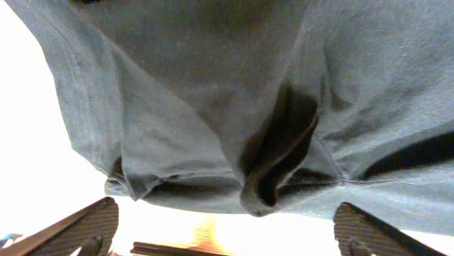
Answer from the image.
Report fingertip-to-black fabric at pixel (286, 107) range. 83 mm.
